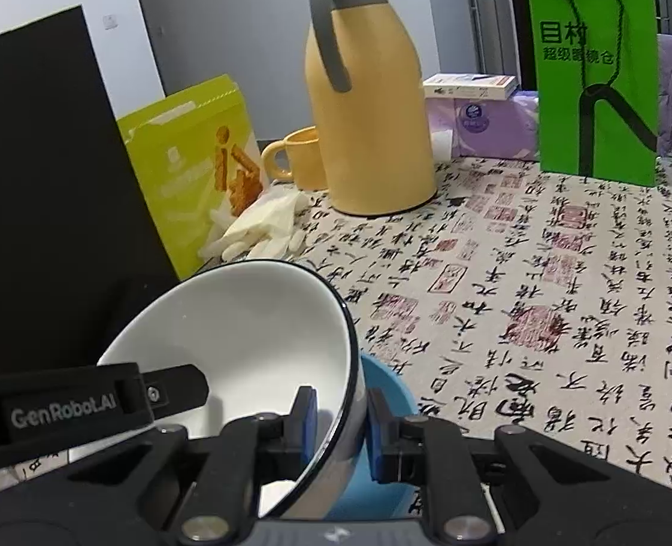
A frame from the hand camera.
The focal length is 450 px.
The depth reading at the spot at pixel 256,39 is 124.5 inches.
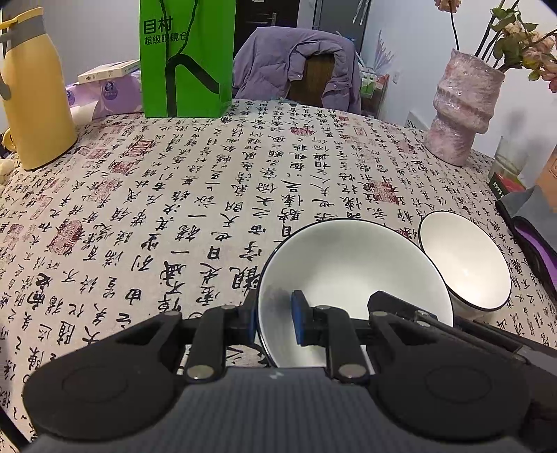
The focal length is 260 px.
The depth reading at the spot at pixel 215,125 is 17.2 inches.
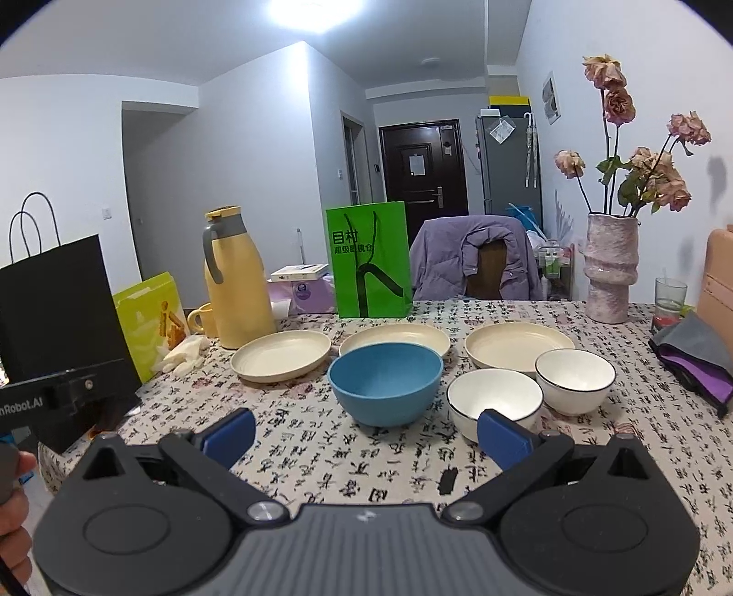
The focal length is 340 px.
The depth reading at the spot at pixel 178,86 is 100.6 inches.
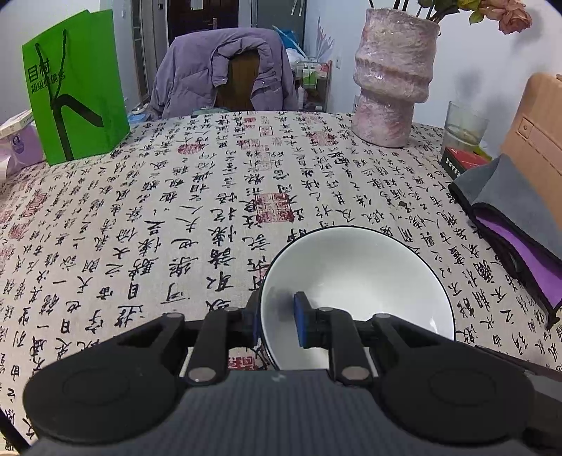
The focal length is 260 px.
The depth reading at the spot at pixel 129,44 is 83.6 inches.
